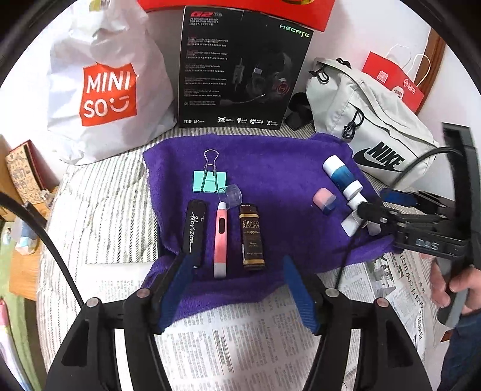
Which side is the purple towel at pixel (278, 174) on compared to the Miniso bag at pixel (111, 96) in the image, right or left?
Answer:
right
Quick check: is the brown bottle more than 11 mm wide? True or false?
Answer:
true
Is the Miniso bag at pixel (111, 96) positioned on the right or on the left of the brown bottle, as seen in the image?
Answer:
left
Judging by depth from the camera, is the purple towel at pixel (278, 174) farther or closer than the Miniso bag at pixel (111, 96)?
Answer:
farther
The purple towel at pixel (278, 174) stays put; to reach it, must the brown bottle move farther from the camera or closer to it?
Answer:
farther
